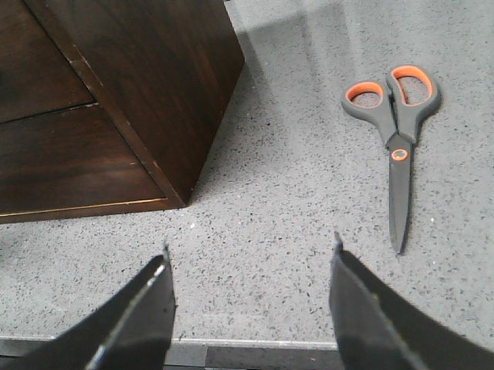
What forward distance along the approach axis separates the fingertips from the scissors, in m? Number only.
0.191

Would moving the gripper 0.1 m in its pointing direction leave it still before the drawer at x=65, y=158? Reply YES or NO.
YES

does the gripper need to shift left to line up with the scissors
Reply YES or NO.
NO

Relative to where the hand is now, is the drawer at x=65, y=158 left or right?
left

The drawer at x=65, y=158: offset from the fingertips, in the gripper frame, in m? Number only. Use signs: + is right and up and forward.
-0.148, -0.024, 0.200

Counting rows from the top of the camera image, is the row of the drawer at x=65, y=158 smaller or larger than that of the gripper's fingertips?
smaller

